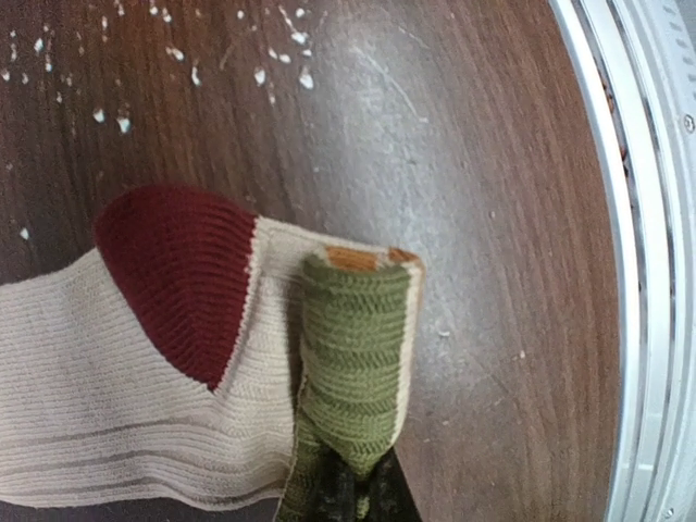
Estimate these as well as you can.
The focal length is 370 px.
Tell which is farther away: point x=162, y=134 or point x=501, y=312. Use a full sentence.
Of the two, point x=162, y=134 and point x=501, y=312, the farther is point x=501, y=312.
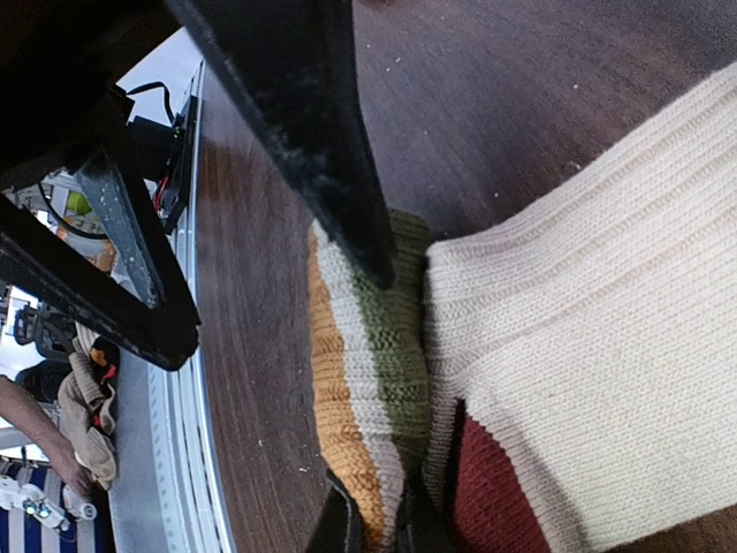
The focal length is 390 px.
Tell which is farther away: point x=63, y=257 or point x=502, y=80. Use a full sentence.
Of the two, point x=63, y=257 and point x=502, y=80, the farther is point x=502, y=80.
